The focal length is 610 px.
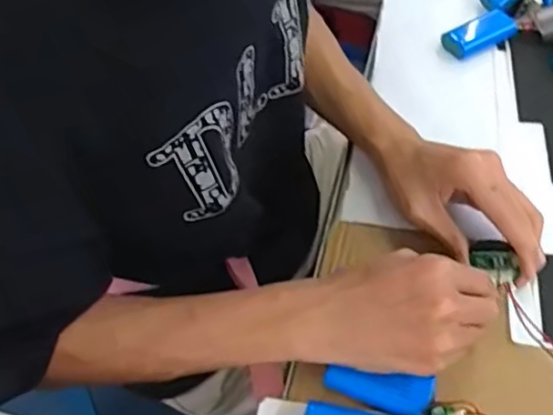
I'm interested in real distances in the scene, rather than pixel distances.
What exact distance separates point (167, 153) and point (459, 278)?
0.191 metres

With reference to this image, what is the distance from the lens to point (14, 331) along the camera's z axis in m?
0.364

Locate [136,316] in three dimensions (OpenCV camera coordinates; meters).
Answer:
(-0.090, 0.070, 0.393)

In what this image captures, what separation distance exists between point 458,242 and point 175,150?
0.212m

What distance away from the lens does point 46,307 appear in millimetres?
363

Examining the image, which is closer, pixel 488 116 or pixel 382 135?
pixel 382 135

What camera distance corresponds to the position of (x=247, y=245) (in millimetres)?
549

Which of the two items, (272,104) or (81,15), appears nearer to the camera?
(81,15)

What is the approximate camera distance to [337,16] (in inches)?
46.34

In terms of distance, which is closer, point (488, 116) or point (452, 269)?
point (452, 269)

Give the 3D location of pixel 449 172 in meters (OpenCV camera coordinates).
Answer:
(0.121, -0.025, 0.426)

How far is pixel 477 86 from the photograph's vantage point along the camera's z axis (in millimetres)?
572

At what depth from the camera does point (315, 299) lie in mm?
377

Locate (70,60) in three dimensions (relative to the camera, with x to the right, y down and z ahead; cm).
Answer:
(-10.5, -7.5, 30.8)

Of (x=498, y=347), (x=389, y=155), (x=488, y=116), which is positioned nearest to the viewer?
(x=498, y=347)

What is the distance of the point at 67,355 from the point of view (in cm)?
38.3

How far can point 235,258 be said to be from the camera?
1.798 feet

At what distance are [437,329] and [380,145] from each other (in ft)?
0.596

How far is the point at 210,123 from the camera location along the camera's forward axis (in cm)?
37.6

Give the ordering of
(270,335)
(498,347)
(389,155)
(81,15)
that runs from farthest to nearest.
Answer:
(389,155), (498,347), (270,335), (81,15)

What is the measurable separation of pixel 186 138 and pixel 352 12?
883 mm

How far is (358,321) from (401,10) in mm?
398

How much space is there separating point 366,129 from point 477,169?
11.3 cm
